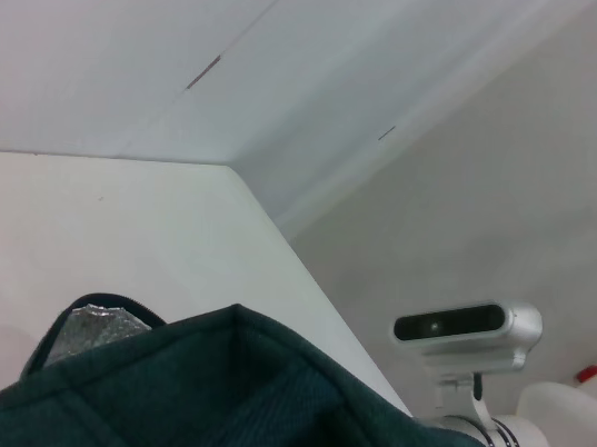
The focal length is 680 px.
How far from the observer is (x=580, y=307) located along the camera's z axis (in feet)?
4.63

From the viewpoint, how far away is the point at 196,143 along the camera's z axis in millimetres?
745

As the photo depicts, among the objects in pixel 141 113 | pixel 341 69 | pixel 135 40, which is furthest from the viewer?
pixel 341 69

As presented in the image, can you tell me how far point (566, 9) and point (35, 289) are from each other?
1.10m

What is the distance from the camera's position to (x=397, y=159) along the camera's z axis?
4.797 feet

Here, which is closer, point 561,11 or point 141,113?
point 141,113

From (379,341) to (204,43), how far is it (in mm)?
1087

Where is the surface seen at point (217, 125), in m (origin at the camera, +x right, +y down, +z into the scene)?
(-0.088, -0.107, 0.734)

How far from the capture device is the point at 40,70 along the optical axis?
45.8 centimetres

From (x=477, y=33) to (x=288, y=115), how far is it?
365 millimetres

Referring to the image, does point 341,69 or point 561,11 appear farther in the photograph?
point 561,11

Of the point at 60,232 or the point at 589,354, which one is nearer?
the point at 60,232

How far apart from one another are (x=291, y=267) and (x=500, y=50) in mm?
624

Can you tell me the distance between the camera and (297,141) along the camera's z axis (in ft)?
3.17

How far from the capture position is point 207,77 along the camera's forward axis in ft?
2.02

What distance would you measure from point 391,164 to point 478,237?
0.788 ft

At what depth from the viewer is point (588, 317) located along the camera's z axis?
1412 millimetres

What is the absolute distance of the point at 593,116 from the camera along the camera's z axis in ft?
4.42

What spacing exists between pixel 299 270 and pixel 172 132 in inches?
10.49

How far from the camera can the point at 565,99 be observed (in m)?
1.35

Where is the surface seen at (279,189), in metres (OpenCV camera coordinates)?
(-0.032, -0.057, 1.143)

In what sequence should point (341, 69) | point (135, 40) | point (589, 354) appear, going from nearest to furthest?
point (135, 40) → point (341, 69) → point (589, 354)

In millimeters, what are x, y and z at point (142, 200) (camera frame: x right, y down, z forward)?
(-149, -22, 647)
